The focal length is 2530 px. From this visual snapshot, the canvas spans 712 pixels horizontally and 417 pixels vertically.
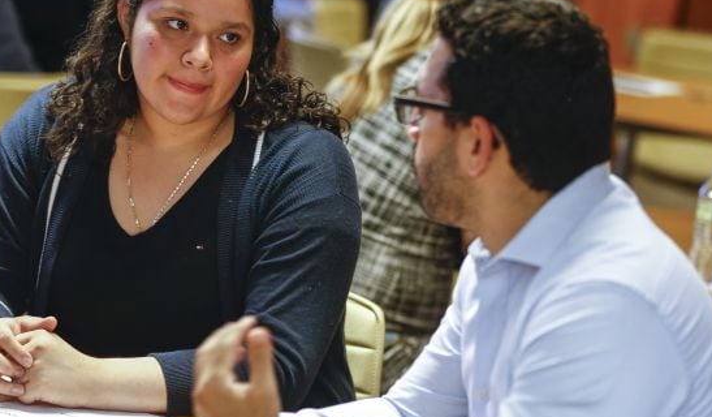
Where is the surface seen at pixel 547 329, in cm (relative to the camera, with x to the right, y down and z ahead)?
(21, 14, 284)

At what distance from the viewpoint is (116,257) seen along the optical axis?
13.3ft

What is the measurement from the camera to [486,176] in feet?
9.95

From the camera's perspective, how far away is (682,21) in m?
15.1

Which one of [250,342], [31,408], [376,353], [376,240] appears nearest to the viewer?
[250,342]

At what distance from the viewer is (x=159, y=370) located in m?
3.63

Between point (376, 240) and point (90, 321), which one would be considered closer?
point (90, 321)

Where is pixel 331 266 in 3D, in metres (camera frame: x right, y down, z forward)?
(-0.04, 0.09, 3.88)

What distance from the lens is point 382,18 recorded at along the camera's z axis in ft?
19.6

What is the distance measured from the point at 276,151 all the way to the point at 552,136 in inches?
47.8

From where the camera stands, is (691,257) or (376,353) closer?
(376,353)

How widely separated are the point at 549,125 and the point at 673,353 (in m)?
0.30

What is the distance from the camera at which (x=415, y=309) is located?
5474 millimetres

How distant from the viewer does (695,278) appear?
3.00 m

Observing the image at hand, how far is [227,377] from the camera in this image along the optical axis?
2700 millimetres

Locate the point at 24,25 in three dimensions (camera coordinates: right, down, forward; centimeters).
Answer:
(-110, -61, 838)

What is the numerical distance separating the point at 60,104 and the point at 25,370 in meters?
0.79

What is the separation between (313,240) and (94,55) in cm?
64

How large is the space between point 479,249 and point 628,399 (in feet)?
1.52

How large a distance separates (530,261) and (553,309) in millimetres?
138

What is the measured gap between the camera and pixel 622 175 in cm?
975

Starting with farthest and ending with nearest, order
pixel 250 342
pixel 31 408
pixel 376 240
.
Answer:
1. pixel 376 240
2. pixel 31 408
3. pixel 250 342

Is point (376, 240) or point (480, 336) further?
point (376, 240)
